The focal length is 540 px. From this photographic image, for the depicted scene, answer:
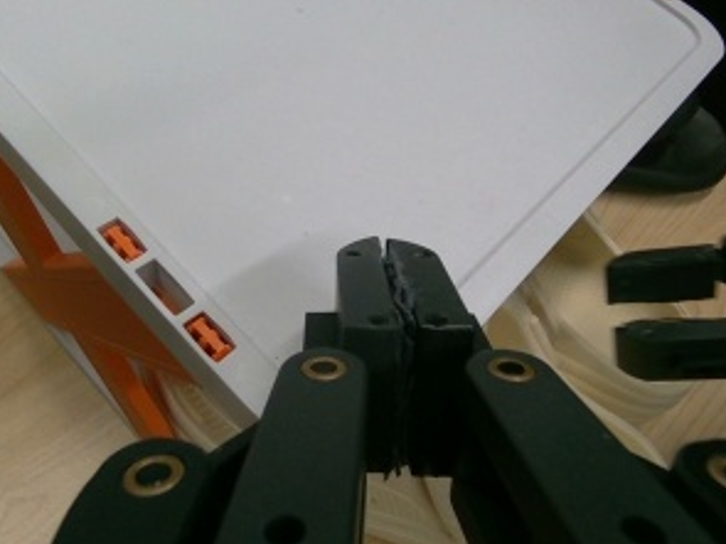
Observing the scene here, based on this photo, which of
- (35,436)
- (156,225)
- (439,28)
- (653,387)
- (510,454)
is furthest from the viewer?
(653,387)

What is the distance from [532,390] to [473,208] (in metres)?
0.076

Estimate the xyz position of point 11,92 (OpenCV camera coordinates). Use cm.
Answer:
(-7.8, -4.0, 11.3)

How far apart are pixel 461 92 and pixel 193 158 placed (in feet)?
0.274

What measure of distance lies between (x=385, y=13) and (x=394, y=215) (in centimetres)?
7.9

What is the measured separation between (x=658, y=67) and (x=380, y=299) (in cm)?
17.3

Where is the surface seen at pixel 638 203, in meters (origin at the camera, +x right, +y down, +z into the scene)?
(0.215, -0.054, 0.431)

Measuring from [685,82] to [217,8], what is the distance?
164 mm

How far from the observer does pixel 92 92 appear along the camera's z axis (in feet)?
0.399

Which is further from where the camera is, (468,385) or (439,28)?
(439,28)

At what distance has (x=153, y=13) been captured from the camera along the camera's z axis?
0.141 m

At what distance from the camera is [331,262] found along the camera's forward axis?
119mm

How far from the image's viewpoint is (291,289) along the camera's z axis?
0.367 ft

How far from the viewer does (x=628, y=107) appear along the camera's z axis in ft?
0.593

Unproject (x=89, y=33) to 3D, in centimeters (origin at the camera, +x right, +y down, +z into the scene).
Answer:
(-6.9, -6.0, 13.0)

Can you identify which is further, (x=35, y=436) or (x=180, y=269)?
(x=35, y=436)

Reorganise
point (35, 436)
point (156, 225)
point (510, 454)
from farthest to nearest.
point (35, 436)
point (156, 225)
point (510, 454)

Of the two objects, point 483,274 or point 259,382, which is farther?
point 483,274

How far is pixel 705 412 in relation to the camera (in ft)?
1.126

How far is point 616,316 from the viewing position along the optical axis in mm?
332

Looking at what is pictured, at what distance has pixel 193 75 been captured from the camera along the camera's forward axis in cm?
13.4

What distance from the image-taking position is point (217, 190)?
0.119 metres

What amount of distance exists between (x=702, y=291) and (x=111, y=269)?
0.220m
